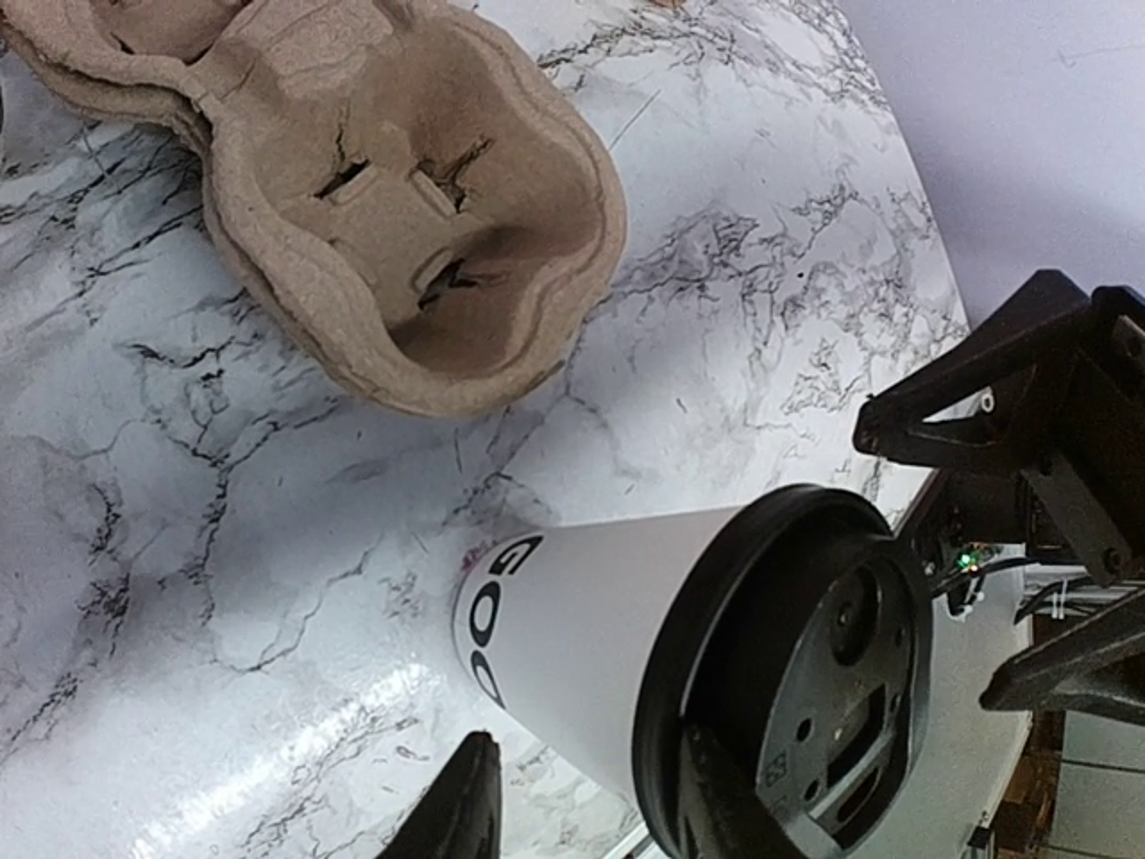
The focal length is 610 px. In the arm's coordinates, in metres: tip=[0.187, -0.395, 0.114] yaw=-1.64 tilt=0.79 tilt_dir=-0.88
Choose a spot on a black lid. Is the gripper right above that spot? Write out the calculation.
Black lid: at (793, 643)
Where the gripper would land: (393, 635)
Gap right in the picture: about 0.024 m
Gap up in the picture: about 0.020 m
Picture right, in the arm's axes = (cos(yaw), sin(yaw)) = (cos(-1.64), sin(-1.64)) = (-0.069, -0.998)
Picture up, in the arm's axes = (-sin(yaw), cos(yaw)) = (0.998, -0.069)
Move = gap right * picture right + gap up * picture up = 0.024 * (-0.069, -0.998) + 0.020 * (0.998, -0.069) = (0.018, -0.025) m
Target = tip + move = (0.187, -0.395) + (0.018, -0.025) = (0.205, -0.420) m
Distance to move = sqrt(0.018^2 + (-0.025)^2) = 0.031 m
Lined up (within 0.02 m)? 0.031 >= 0.02, so no
